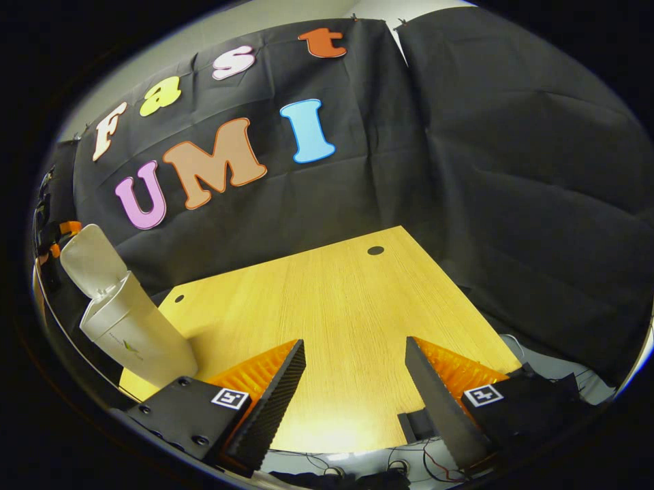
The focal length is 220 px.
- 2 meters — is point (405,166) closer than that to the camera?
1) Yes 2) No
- 1) Yes
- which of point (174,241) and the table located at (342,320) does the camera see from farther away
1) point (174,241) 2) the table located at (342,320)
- 1) point (174,241)
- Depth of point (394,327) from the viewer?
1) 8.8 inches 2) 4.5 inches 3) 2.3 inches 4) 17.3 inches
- 4) 17.3 inches
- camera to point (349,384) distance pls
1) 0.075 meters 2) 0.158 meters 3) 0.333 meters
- 3) 0.333 meters
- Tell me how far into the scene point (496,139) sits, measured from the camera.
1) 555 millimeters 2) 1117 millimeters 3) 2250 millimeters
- 1) 555 millimeters
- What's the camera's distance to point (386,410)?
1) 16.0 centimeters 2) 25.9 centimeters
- 2) 25.9 centimeters
